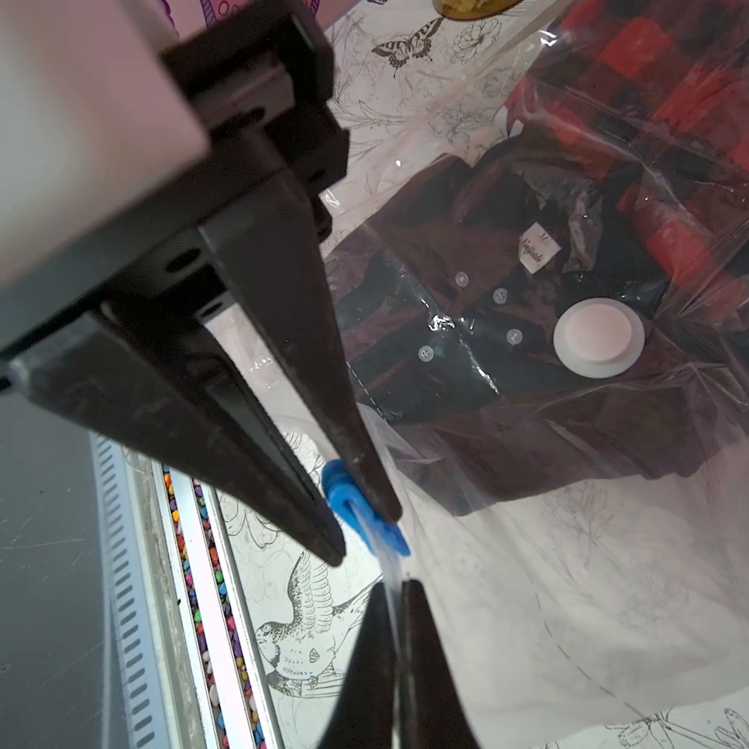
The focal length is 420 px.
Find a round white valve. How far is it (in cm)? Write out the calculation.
Position in the image: (599, 329)
Opposite edges: (599, 298), (599, 377)
Size in the image = 377 - 298 = 79 px
Real size ~ 5.9 cm
Distance from the camera = focal length * real size / size in the image = 420 * 5.9 / 79 = 31.4 cm
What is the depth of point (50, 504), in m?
0.469
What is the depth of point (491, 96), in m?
0.434
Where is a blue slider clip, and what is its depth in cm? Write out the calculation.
Position in the image: (345, 497)
Opposite edges: (323, 469), (390, 547)
Size in the image = sqrt((390 - 323)**2 + (547 - 469)**2) = 103 px
Real size ~ 2.7 cm
Distance from the camera = focal length * real size / size in the image = 420 * 2.7 / 103 = 11.0 cm
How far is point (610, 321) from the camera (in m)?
0.318
